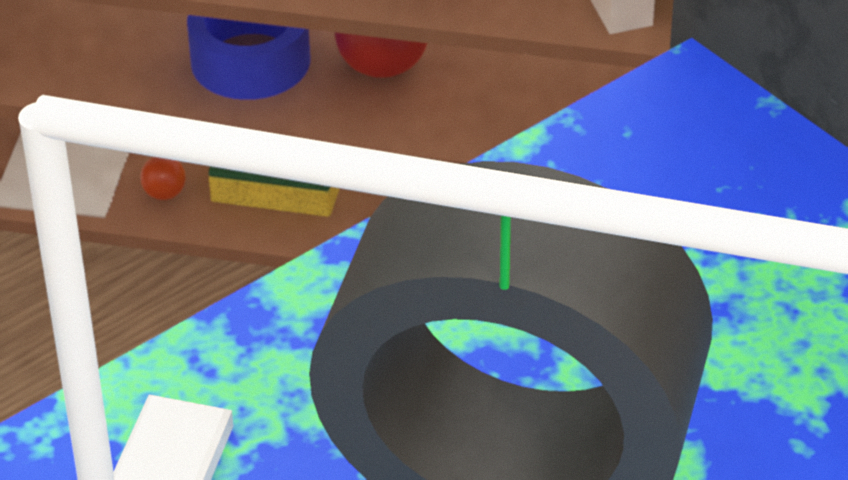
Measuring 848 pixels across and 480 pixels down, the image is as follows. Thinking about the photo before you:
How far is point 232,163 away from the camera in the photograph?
64.7 centimetres

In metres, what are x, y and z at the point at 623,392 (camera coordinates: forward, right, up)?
(0.676, 0.054, -0.042)

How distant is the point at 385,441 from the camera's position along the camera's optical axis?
2.359 ft

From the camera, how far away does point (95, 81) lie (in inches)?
85.91

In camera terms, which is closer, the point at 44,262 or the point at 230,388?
the point at 44,262

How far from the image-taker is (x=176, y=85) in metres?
2.18

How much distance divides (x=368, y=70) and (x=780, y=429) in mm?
1324

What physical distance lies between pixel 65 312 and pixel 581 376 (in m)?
0.23

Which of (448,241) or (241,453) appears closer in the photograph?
(448,241)

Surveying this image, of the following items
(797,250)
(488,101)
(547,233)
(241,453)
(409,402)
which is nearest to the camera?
(797,250)

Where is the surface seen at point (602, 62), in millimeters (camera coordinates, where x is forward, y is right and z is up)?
(1996, 144, 143)

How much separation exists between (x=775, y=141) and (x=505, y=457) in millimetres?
273

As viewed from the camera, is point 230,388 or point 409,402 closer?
point 409,402

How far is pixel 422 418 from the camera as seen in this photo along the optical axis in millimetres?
735

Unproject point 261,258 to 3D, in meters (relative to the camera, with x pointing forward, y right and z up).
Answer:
(2.230, -0.146, -0.017)

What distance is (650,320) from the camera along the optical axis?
67.5 centimetres

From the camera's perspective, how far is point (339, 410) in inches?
28.10

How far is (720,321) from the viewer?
89.4 centimetres

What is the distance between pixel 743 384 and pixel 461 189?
266 mm

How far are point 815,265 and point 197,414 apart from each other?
11.50 inches

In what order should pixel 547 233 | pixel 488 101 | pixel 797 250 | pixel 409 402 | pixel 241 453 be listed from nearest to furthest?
pixel 797 250 → pixel 547 233 → pixel 409 402 → pixel 241 453 → pixel 488 101

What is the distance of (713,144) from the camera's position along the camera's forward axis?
0.96 meters

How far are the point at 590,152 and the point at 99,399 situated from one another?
0.29m
